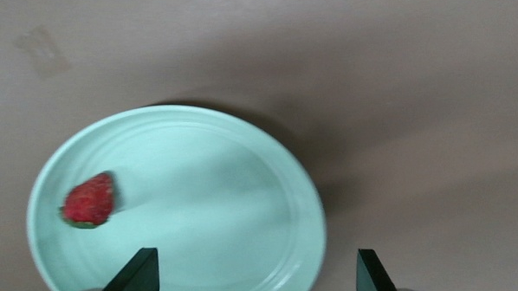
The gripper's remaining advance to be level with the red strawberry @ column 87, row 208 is 4.9 cm.
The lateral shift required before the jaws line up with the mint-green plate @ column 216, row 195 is 3.5 cm left.
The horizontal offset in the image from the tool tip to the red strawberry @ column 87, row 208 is 11.2 cm left.
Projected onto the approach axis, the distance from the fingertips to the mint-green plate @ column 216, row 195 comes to 7.8 cm.
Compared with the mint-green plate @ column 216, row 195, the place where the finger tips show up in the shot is lower.
